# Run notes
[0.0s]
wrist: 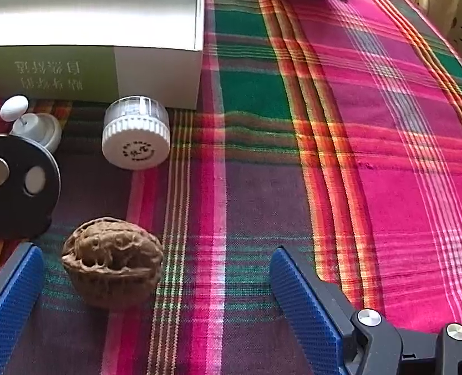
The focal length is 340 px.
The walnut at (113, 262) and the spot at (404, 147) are one hundred sixty-three millimetres apart.
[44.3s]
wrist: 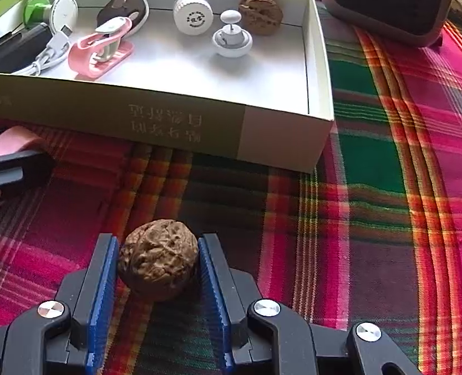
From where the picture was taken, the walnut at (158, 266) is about one hundred five millimetres away.
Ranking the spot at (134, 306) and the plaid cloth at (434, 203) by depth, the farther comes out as the plaid cloth at (434, 203).
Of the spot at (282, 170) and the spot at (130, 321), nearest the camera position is the spot at (130, 321).
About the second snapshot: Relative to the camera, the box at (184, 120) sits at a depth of one hundred forty-three millimetres.
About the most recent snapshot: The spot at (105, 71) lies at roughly one hundred ninety millimetres from the camera.
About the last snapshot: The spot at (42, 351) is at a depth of fifty-nine millimetres.
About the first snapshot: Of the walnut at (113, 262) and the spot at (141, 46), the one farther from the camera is the spot at (141, 46).
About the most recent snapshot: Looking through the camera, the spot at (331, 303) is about one hundred twenty-seven millimetres away.
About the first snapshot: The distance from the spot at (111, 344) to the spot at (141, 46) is one hundred sixteen millimetres.
